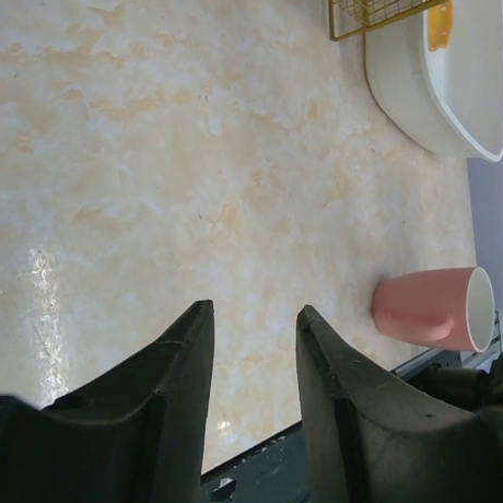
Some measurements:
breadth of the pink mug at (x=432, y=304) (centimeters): 7.4
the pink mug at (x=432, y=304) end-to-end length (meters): 0.123
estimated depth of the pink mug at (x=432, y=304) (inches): 17.5
